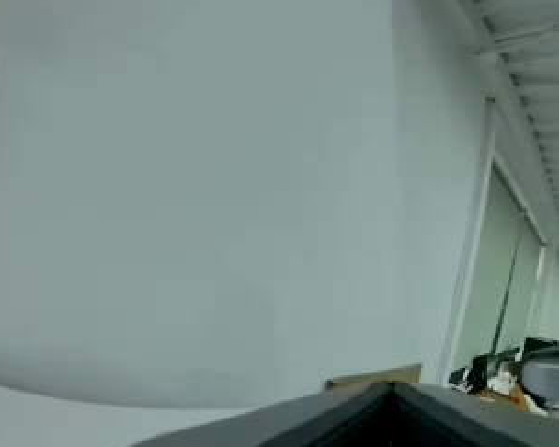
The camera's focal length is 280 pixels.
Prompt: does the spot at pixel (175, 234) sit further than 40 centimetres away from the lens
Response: yep

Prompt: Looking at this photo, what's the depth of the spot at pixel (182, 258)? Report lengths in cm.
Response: 62.4 centimetres

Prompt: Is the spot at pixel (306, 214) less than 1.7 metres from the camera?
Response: yep

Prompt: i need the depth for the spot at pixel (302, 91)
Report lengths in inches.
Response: 29.2 inches

